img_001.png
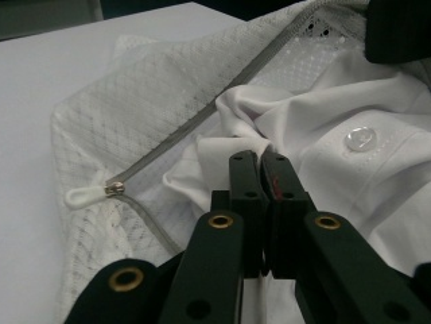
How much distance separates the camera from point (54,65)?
31.5 cm.
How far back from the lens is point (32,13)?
137.7 cm.
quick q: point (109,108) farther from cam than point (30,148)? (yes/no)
No.
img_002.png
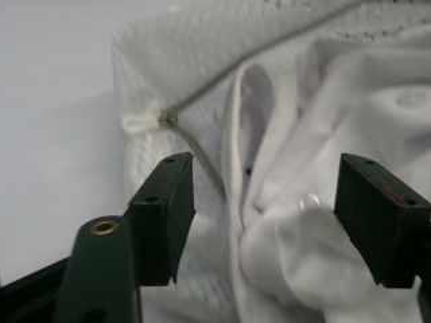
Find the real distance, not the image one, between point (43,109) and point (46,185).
6.6 cm.
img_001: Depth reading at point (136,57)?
33.3 cm.
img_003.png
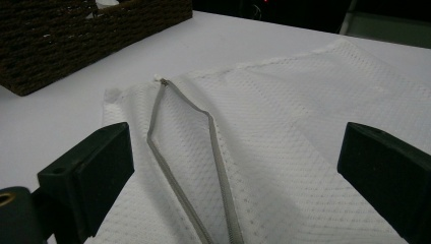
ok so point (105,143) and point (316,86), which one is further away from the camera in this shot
Point (316,86).
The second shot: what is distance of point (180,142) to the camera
14.7 cm.
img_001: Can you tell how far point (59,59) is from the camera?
32.4 cm.
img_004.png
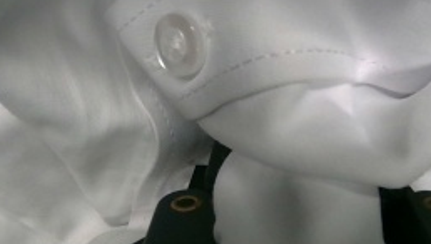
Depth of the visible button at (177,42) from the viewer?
7.4 cm.
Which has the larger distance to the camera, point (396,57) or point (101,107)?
Point (101,107).
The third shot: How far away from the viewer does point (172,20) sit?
46.7 cm.
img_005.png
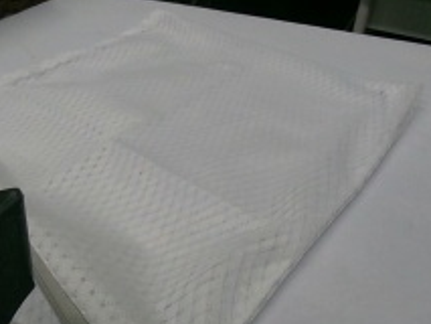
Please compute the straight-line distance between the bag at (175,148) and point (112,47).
17.8 cm.
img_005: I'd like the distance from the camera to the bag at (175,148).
28.2 cm.
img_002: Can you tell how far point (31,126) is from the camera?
18.6 cm.
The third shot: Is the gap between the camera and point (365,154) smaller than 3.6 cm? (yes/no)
No.
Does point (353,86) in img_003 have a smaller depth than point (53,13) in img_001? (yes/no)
Yes.
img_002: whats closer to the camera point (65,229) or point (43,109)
Point (65,229).
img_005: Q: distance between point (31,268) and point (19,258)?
0.7 cm.
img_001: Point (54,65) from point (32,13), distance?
138.6 cm.
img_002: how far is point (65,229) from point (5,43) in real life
19.0 cm.
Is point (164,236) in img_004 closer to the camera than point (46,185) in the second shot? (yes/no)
Yes.
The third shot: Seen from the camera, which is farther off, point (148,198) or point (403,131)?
Point (403,131).
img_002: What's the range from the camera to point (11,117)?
18.8 cm.
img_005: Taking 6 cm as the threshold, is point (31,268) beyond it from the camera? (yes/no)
Yes.
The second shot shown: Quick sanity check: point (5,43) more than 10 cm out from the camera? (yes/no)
Yes.
